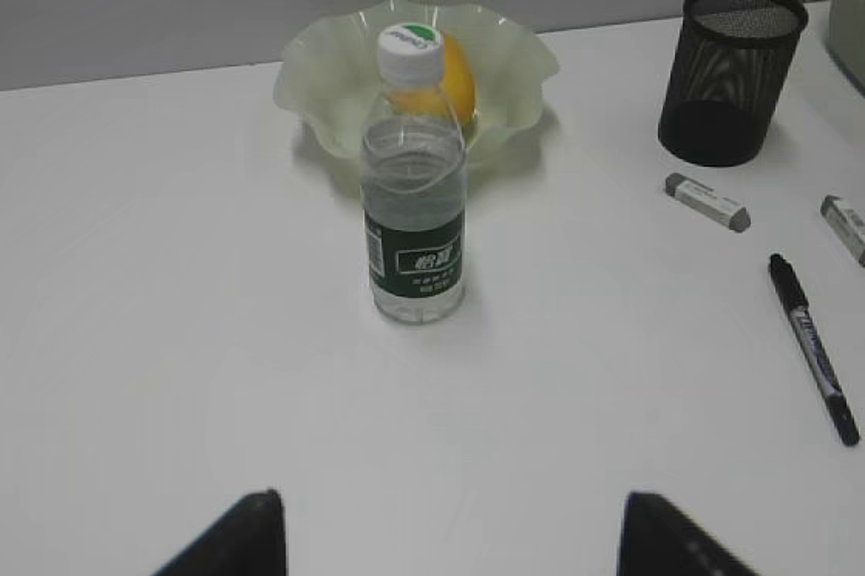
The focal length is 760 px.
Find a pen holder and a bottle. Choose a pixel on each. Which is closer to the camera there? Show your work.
Pen holder: pixel (736, 47), depth ≈ 49.9 cm
Bottle: pixel (413, 153), depth ≈ 38.5 cm
Depths: 38.5 < 49.9
Answer: bottle
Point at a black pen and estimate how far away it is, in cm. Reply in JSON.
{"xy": [780, 271], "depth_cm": 48.0}
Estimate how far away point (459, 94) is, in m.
0.565
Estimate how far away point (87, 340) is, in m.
0.466
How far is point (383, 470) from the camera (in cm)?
40.1
